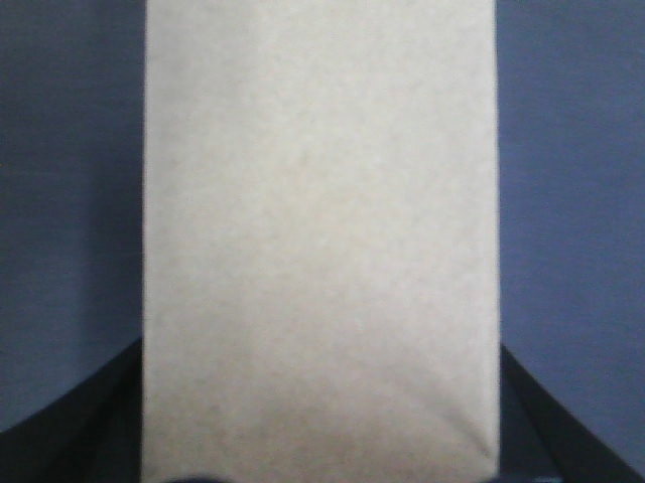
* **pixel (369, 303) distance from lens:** 0.080 m
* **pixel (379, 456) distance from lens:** 0.078 m
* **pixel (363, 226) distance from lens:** 0.081 m
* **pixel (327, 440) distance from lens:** 0.078 m
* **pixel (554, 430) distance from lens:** 0.077 m
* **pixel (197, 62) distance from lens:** 0.087 m
